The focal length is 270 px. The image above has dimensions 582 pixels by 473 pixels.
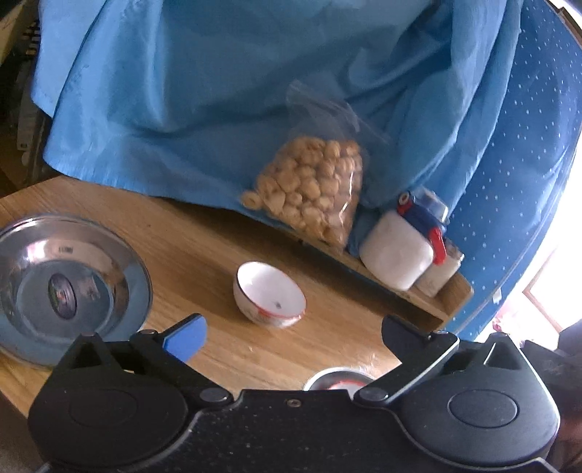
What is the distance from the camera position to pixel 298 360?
278 mm

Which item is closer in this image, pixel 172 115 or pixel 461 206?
pixel 172 115

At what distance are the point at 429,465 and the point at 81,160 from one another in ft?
1.50

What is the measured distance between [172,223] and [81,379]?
33.0 cm

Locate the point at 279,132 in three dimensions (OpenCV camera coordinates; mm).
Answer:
(-24, -199, 428)

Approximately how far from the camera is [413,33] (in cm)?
30.9

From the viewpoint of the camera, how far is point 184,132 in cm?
39.0

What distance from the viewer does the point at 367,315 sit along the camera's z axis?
44.3cm

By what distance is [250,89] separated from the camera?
1.147 ft

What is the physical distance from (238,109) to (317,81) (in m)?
0.13

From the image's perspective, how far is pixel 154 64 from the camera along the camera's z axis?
0.926ft

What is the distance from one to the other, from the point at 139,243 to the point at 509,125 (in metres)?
0.66

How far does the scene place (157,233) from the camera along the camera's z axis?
318mm

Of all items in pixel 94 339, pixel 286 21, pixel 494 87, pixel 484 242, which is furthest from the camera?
pixel 484 242

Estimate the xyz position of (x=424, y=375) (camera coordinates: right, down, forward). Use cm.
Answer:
(3.9, 3.7, 6.8)

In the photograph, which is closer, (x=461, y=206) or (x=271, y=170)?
(x=271, y=170)

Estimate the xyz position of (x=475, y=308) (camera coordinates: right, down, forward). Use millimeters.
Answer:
(418, 131, 514)

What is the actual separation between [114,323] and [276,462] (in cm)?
18.8

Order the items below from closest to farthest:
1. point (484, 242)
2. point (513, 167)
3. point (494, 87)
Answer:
point (494, 87) → point (513, 167) → point (484, 242)

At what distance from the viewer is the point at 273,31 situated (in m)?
0.28

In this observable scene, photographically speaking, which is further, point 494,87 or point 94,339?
point 494,87

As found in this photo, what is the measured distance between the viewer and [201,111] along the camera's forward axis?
1.192 ft

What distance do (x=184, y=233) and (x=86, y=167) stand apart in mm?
192
